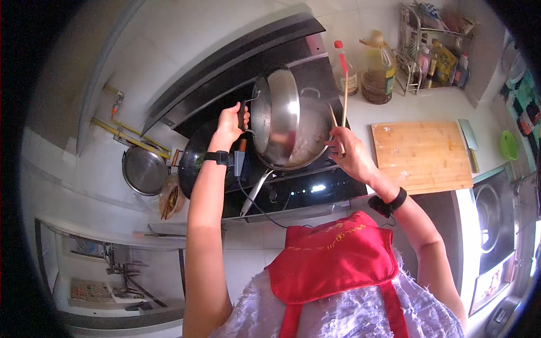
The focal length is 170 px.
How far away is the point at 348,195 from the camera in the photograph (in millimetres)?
675

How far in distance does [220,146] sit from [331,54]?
24.37 inches

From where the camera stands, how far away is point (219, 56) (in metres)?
0.484

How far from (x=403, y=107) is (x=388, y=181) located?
53.3 centimetres

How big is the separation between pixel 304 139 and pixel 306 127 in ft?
0.167

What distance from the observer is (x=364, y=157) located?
355 mm

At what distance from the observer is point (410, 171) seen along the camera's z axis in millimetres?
541

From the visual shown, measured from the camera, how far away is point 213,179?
36.8 cm

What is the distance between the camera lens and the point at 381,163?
0.592m

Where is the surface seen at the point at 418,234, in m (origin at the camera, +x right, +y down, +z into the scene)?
(0.304, 0.132, 0.294)

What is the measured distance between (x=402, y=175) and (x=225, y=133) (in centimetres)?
61.7

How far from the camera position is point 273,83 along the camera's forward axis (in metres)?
0.383

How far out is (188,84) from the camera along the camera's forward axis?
568 mm

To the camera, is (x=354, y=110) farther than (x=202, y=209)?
Yes

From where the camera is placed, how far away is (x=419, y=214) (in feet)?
0.990

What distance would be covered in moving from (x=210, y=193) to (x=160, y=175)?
3.191ft

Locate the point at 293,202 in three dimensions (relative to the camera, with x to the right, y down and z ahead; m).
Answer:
(0.036, 0.110, 0.739)

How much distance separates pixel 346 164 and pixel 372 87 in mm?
497

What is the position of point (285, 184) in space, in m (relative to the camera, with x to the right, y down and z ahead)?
(0.000, 0.033, 0.731)

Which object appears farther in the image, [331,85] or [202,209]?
[331,85]
